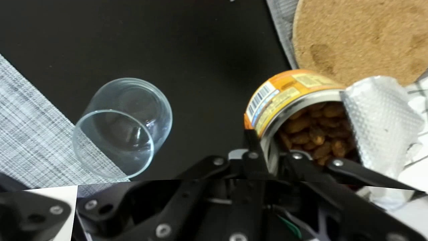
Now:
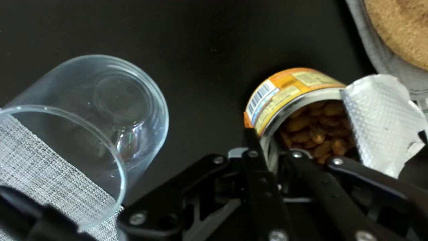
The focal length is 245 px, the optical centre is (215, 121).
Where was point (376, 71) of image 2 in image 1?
hidden
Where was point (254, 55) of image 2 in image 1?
[230, 79]
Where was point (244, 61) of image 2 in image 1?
[223, 83]
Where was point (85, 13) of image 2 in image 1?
[121, 47]
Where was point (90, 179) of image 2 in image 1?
[110, 159]
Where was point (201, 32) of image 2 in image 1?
[196, 63]
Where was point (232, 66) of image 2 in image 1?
[216, 86]
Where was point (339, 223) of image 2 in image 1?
on the gripper
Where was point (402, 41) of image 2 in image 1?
hidden
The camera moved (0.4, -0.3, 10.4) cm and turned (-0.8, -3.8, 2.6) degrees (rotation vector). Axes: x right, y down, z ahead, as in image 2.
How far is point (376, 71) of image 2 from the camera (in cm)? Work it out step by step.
Match in image 1: hidden, so can't triangulate
Estimated depth ~ 20.5 cm
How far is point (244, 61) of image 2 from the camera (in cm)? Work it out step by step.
Match in image 1: (223, 83)
Lens distortion: small
Corrected for the turn = (223, 83) rotated by (0.8, 3.8, -2.6) degrees = (238, 79)
Parallax in y = 79 - 61 = 18 px
Pixels from centre = 79 - 121 = -42 px
Depth = (focal length * move down - pixels from centre * move ahead) / parallax = (245 * (-0.3) - (-42) * 10.4) / 18 = (-73.5 - (-436.8)) / 18 = 363.3 / 18 = 20.2 cm
